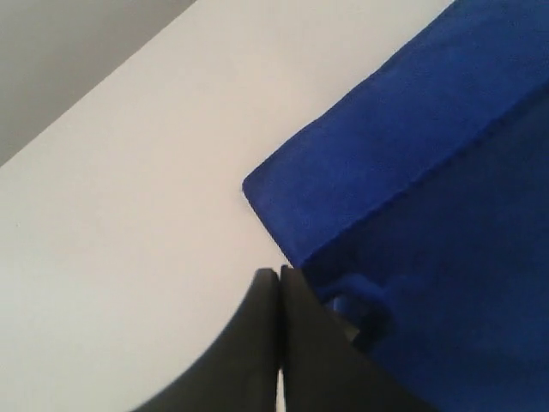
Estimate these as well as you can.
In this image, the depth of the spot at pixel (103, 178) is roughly 40.8 cm.
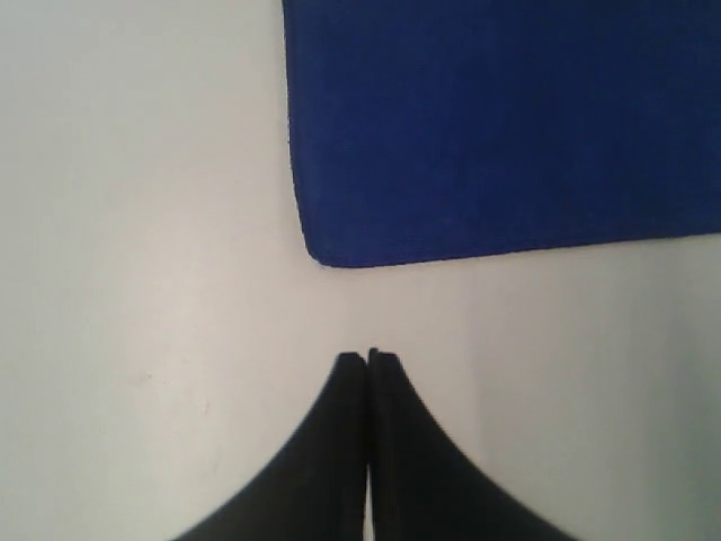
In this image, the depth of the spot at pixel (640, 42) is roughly 28.3 cm.
